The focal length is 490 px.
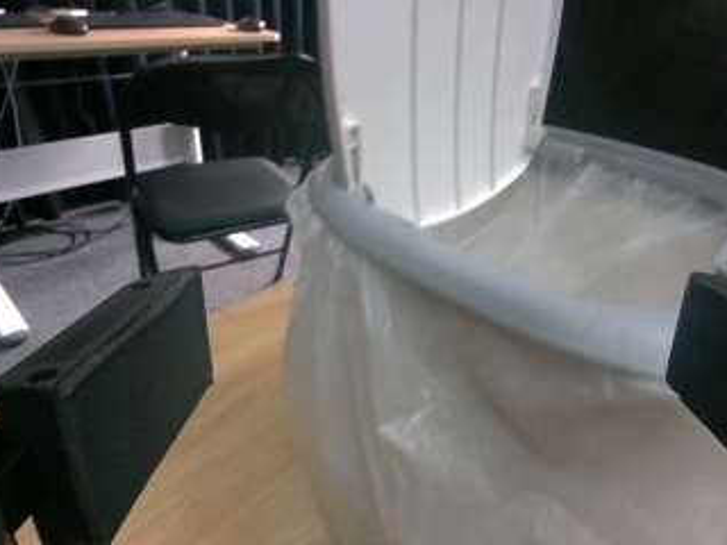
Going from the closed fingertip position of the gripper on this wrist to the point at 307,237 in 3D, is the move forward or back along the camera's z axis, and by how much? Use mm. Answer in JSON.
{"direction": "forward", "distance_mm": 77}

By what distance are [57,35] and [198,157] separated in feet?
2.333

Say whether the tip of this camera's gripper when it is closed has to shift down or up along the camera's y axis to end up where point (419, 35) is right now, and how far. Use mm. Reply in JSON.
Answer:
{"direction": "up", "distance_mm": 101}

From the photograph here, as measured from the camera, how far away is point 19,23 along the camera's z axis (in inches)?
52.48

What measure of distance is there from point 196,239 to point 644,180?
100.2 cm

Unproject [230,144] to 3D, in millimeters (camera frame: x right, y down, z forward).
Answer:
(-561, -545, 2132)

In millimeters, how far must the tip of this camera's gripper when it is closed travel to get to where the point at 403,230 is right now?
55

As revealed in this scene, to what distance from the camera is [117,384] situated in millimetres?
66

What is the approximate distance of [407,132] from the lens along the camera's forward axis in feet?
0.679

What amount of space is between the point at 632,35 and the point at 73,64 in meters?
1.742

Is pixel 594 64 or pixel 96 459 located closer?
pixel 96 459

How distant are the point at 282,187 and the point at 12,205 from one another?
1179mm

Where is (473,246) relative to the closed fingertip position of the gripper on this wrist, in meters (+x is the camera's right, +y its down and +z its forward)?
(0.047, -0.023, 0.167)

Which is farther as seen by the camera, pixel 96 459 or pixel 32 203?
pixel 32 203

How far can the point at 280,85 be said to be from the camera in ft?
3.278

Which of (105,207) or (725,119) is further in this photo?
(105,207)

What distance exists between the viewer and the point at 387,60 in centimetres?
18.5

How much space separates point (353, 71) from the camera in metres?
0.174

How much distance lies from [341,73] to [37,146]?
5.866 ft

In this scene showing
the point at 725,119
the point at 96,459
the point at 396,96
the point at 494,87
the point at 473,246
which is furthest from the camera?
the point at 725,119

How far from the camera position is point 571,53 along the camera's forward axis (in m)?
1.233

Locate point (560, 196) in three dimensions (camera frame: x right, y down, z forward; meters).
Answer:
(0.117, -0.045, 0.286)

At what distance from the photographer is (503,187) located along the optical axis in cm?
27.9

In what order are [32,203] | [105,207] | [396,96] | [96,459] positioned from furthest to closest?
[105,207]
[32,203]
[396,96]
[96,459]

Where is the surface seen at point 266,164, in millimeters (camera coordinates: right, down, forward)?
(-269, -304, 1409)

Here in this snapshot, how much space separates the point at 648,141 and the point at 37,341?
5.538 ft

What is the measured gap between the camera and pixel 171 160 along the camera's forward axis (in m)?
1.930
